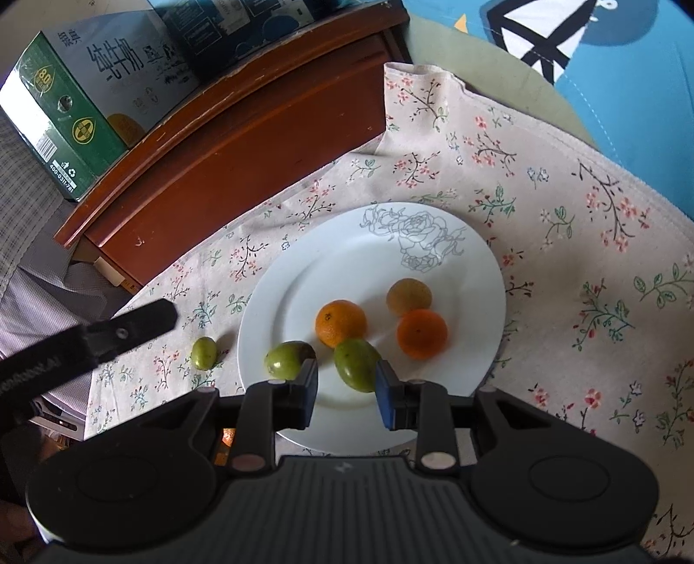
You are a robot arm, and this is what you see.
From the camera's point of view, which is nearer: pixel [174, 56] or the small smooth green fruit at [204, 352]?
small smooth green fruit at [204, 352]
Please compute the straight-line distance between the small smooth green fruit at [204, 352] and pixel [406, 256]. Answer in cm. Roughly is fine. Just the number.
19
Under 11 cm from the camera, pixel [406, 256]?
no
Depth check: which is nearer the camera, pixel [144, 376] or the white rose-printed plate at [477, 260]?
white rose-printed plate at [477, 260]
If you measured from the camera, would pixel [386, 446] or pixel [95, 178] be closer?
pixel [386, 446]
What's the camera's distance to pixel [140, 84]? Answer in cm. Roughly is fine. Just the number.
29
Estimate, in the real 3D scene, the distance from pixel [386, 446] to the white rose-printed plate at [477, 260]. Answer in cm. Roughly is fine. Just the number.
13
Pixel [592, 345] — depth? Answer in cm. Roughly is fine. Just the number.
15
